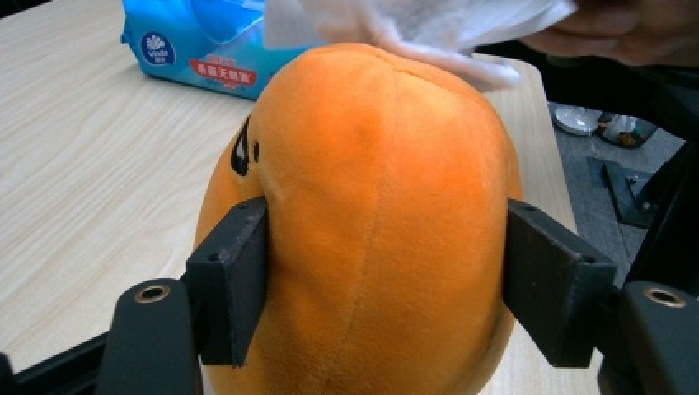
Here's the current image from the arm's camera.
The front-to-back separation from the toy at (370,239) back to the point at (637,124) is 130 cm.
The 3D distance between the point at (579,193) and the point at (637,124) comes to 46 cm.
In terms of distance to the camera, between the point at (579,193) and the point at (511,311) the larger belongs to the point at (579,193).
From the viewpoint, the point at (192,96) is farther than the point at (345,165) by approximately 24 cm.
From the viewpoint of this photo, the point at (625,144) is 138 cm away.
